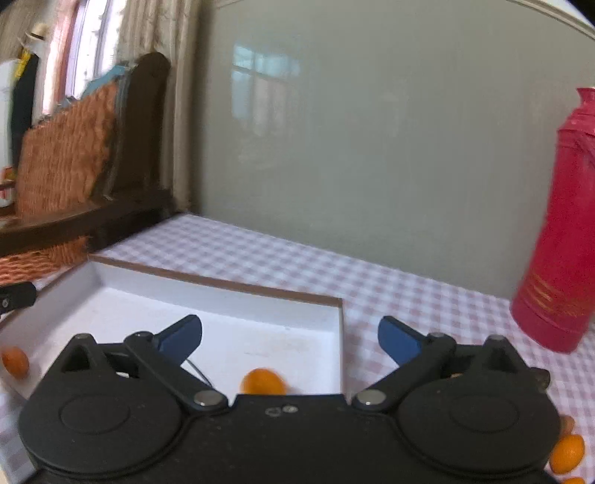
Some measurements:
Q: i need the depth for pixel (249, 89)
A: about 19.4 inches
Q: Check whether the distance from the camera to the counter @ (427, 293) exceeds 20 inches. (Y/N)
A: N
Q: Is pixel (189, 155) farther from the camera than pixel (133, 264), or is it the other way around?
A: pixel (189, 155)
